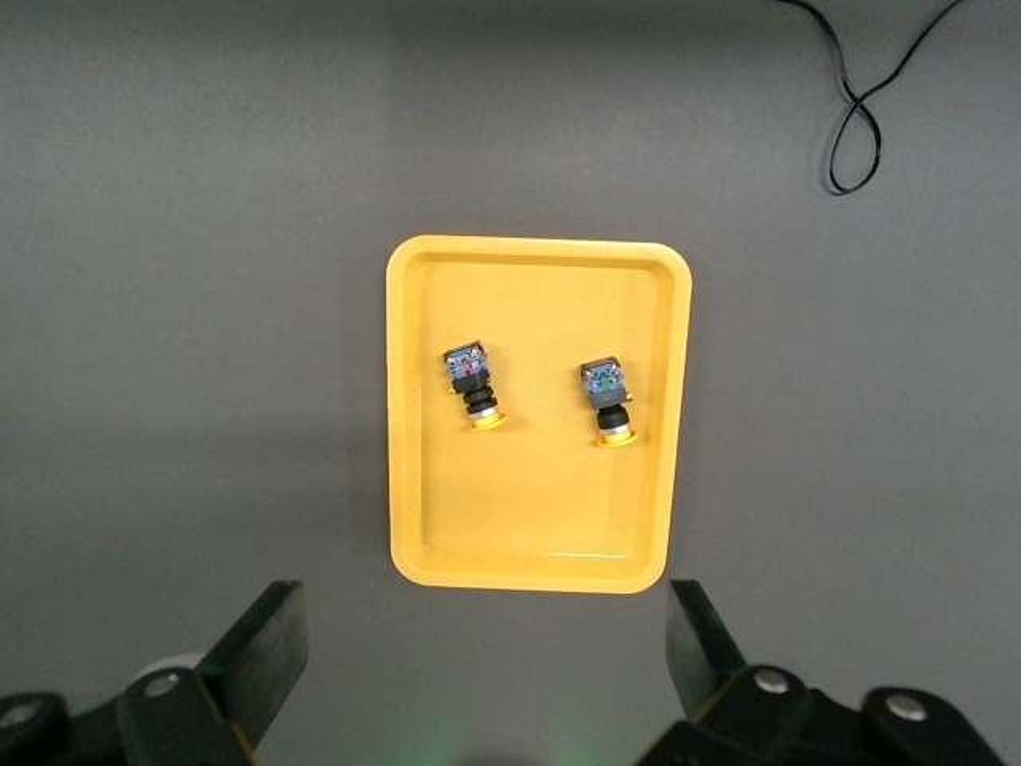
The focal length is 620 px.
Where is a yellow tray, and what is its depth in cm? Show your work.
Pixel: (519, 503)
Opposite edges: (527, 587), (540, 240)
Apparent size = √((540 - 527)² + (587 - 240)²) = 347 px
Physical size ≈ 33.0 cm
Depth = focal length × physical size / apparent size = 620 × 33.0 / 347 = 59.0 cm
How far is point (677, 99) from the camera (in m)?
0.523
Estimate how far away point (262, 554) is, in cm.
63.3
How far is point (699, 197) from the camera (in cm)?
54.1
